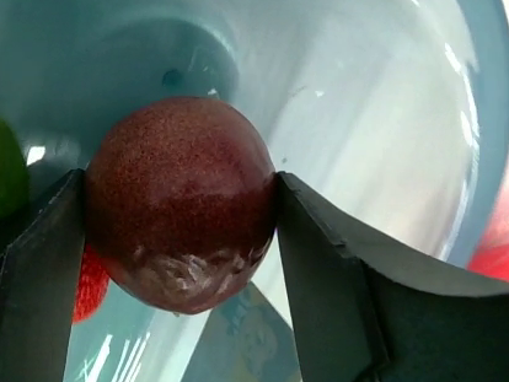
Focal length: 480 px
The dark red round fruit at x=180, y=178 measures 0.051m across.
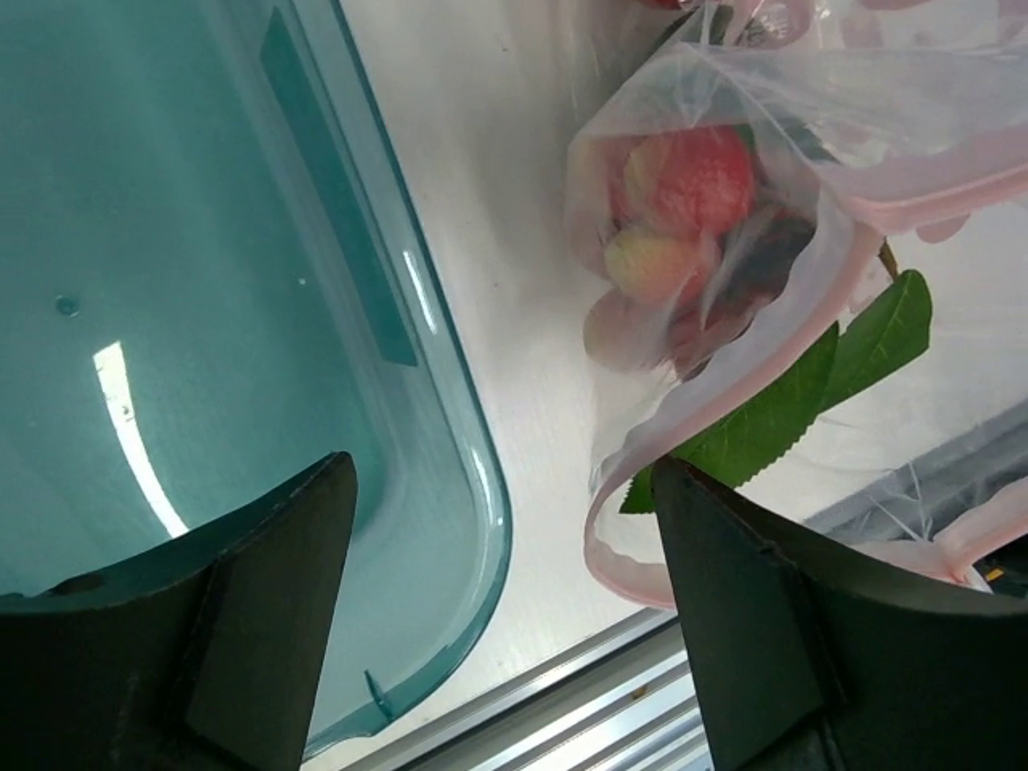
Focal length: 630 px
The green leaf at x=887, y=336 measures 0.020m across.
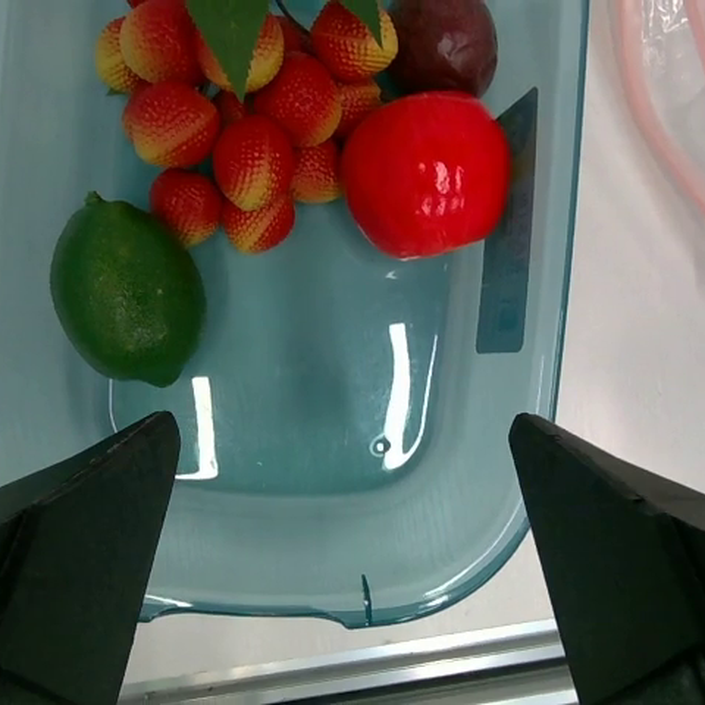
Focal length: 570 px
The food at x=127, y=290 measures 0.070m across.
